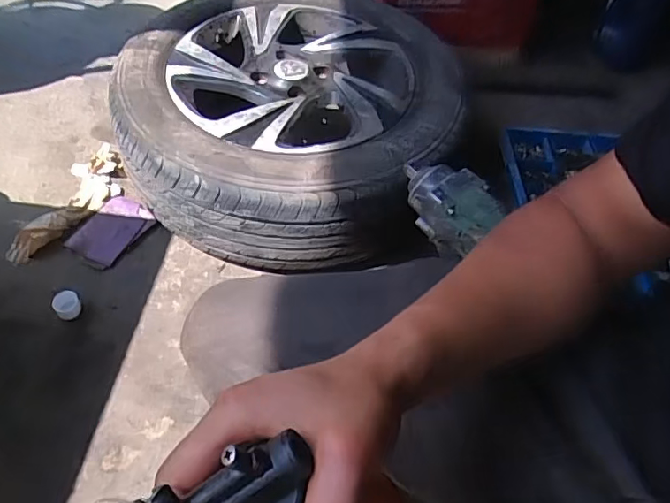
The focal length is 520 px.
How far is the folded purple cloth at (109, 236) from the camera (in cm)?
91.7
